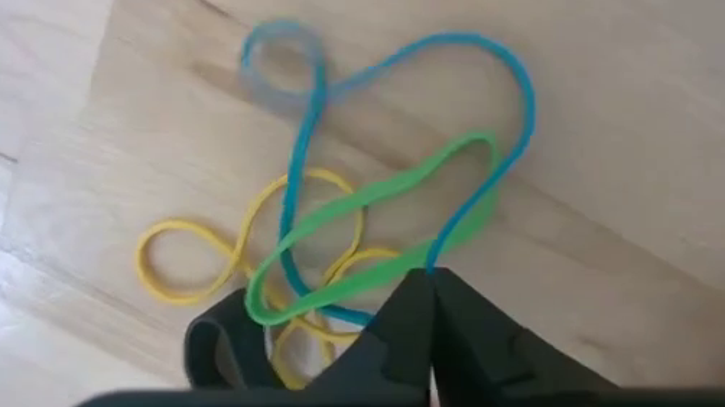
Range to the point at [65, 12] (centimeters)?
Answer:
Around 12.2 cm.
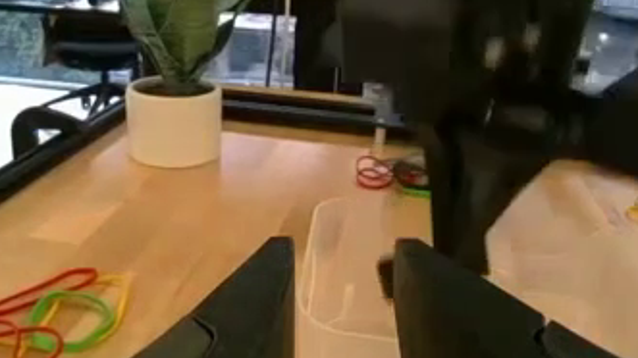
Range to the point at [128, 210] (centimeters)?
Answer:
Around 52.1 cm.
